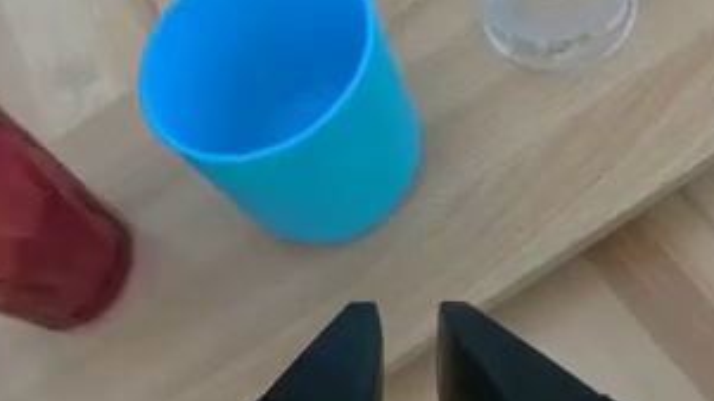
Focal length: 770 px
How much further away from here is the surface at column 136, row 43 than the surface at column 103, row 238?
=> 13.7 centimeters
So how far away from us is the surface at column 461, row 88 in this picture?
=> 34.2 centimeters
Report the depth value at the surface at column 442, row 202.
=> 32.1 centimeters
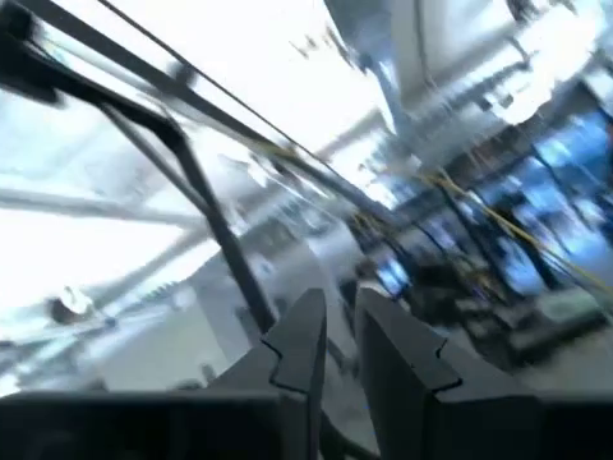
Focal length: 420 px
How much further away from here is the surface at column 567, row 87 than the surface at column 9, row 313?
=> 103.4 centimeters
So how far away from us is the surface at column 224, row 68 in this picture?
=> 261.3 centimeters
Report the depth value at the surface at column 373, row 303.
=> 9.5 centimeters
